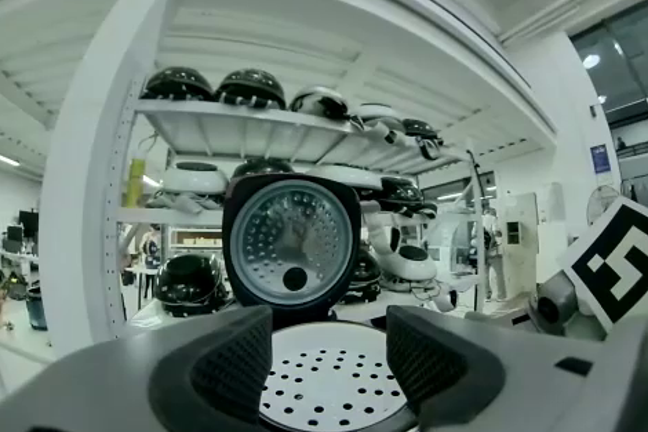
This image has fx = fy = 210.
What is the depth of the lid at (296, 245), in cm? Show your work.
Actual size ≈ 26.0 cm
Edge pixels: (222, 245), (359, 245)
Size in the image = 359 - 222 = 137 px
Depth = focal length * actual size / size in the image = 210 * 26.0 / 137 = 39.9 cm
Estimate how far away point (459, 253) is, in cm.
455.2
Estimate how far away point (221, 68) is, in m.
1.659
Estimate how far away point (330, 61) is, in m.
1.722
